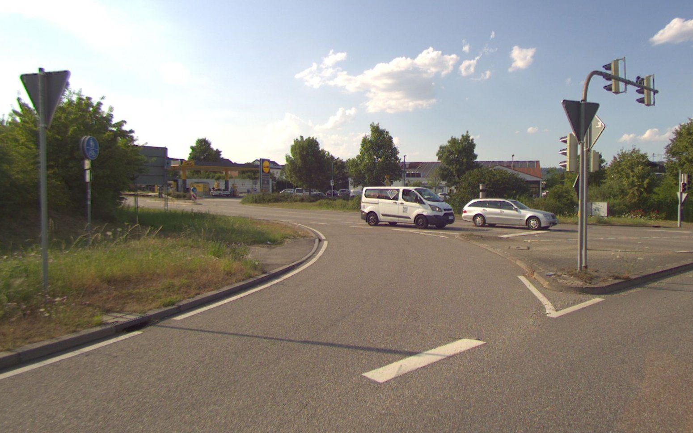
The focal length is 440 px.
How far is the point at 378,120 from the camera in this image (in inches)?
2079

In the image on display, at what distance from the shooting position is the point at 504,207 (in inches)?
867

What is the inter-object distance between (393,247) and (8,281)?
9.29 metres

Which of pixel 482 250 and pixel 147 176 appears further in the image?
pixel 147 176

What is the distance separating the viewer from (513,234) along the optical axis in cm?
1719

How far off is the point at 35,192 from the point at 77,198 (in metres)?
2.01

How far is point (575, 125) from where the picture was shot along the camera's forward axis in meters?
7.60

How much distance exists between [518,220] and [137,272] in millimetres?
18285

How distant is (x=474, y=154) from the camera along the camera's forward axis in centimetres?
4753

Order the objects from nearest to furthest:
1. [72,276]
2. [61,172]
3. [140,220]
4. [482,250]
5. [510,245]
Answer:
1. [72,276]
2. [482,250]
3. [510,245]
4. [61,172]
5. [140,220]

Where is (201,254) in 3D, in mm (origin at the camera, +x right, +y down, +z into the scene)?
(-2747, 681, 8677)

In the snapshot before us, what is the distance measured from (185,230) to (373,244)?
24.2 feet

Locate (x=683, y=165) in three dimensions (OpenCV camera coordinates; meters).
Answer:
(22.92, -3.36, 28.89)

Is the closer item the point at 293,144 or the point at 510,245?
the point at 510,245

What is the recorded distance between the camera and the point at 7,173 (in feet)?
49.6

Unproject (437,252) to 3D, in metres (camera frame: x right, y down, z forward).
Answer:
(2.49, 0.94, 11.94)

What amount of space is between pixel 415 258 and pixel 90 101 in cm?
1572

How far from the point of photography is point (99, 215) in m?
18.0

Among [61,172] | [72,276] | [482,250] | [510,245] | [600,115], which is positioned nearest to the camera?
[72,276]

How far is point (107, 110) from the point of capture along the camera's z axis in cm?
2090

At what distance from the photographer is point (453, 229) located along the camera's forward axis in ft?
64.0

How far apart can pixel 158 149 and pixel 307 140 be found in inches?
1035

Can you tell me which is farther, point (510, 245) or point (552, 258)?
point (510, 245)
